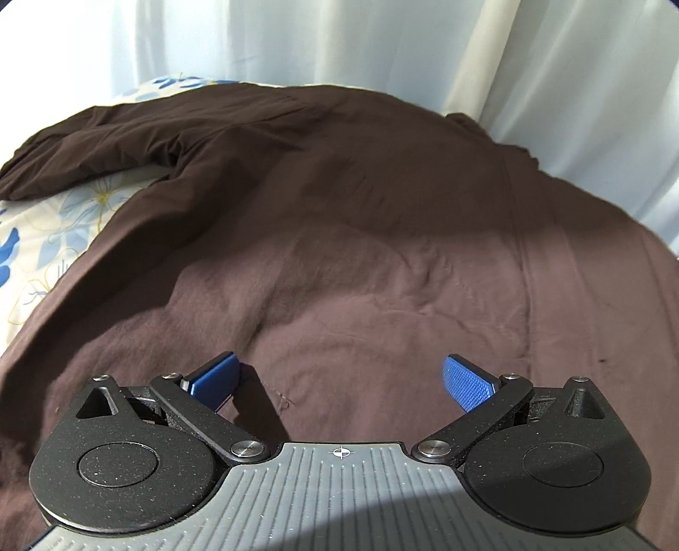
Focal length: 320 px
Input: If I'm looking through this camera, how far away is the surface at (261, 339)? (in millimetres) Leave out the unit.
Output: 159
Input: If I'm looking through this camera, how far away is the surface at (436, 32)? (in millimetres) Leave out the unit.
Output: 330
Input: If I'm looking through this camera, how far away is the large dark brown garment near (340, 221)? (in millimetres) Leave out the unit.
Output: 225
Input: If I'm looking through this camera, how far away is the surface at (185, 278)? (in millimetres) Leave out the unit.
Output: 172
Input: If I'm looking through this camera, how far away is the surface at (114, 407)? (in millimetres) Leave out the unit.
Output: 68
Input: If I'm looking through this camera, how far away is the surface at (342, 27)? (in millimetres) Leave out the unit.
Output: 361
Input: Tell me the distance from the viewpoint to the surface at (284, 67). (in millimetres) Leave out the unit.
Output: 450
